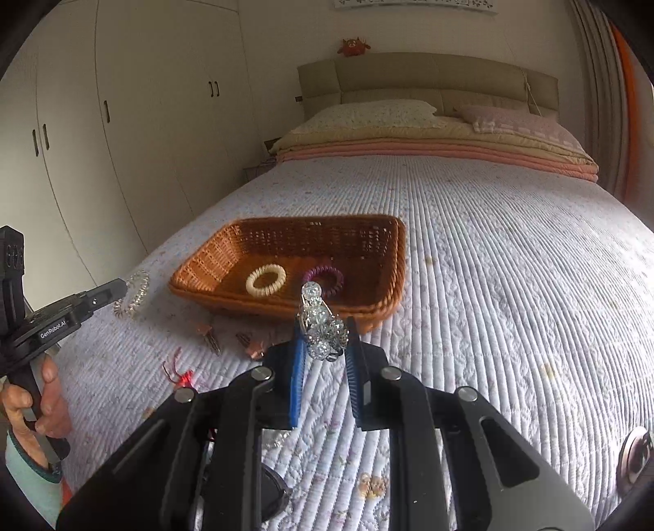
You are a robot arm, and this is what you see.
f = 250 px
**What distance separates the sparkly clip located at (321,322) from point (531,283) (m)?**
0.333m.

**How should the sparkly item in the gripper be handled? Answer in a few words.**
Gently, without squeezing too hard.

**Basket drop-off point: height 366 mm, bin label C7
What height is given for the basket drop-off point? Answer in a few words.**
366 mm

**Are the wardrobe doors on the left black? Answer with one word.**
No

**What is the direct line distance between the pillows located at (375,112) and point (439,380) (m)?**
1.197m.

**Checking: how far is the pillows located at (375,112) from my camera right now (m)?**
1.038m.

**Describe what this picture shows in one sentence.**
A gripper holds a shiny, jewelled item in front of a brown wicker basket on a bed, with a few hair accessories in and around the basket.

